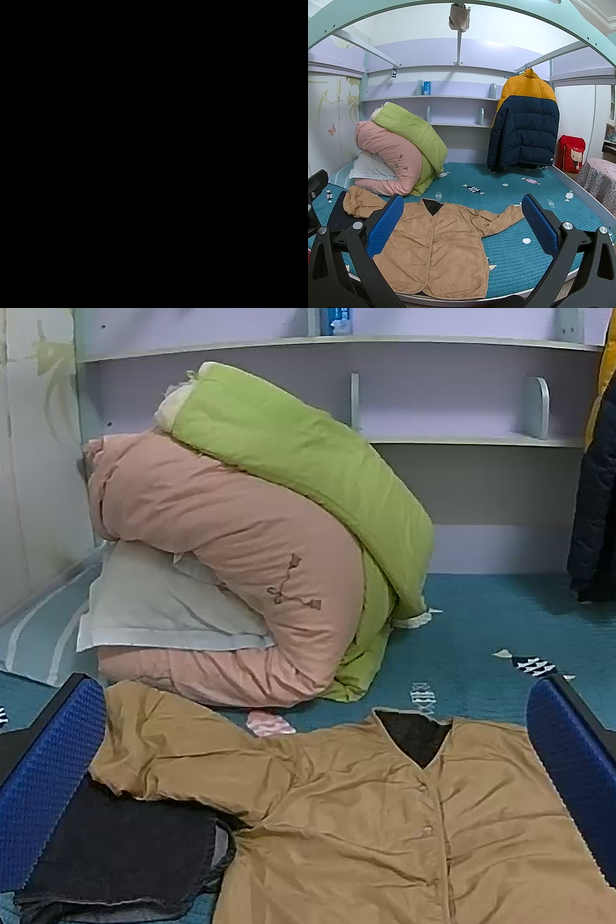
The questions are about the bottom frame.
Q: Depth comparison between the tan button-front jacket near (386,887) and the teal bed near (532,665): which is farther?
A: teal bed
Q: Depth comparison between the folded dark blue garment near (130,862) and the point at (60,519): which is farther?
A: point at (60,519)
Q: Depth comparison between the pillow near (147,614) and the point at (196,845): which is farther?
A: pillow near (147,614)
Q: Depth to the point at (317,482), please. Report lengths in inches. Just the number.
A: 34.7
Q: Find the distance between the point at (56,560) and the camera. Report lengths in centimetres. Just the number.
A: 125.5
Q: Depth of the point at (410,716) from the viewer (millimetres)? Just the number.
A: 825
